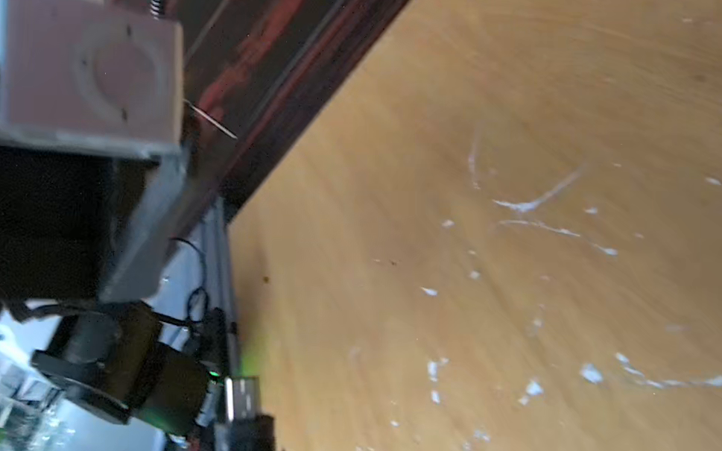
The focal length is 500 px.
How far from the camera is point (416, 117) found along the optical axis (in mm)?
445

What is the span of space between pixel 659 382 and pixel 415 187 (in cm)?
20.1

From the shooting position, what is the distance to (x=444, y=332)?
0.316 metres

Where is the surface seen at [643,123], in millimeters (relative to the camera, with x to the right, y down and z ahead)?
(136, -49, 297)

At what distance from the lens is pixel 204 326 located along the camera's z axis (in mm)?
495

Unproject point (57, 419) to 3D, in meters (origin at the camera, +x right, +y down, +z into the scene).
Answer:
(-0.497, 0.301, 0.738)

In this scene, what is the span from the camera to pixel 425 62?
478 millimetres

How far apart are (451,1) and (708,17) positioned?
23.5 centimetres

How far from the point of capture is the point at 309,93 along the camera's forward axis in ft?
2.147

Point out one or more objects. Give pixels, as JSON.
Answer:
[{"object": "black cable plug", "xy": [244, 420]}]

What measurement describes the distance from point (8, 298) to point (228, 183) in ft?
1.862

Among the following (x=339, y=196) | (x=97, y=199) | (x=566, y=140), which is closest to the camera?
(x=97, y=199)

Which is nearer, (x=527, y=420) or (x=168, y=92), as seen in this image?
(x=168, y=92)

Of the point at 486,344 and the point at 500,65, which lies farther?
the point at 500,65

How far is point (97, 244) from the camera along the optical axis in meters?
0.144

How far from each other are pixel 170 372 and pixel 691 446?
0.321 m

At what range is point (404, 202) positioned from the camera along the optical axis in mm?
402

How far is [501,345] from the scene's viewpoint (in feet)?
0.944
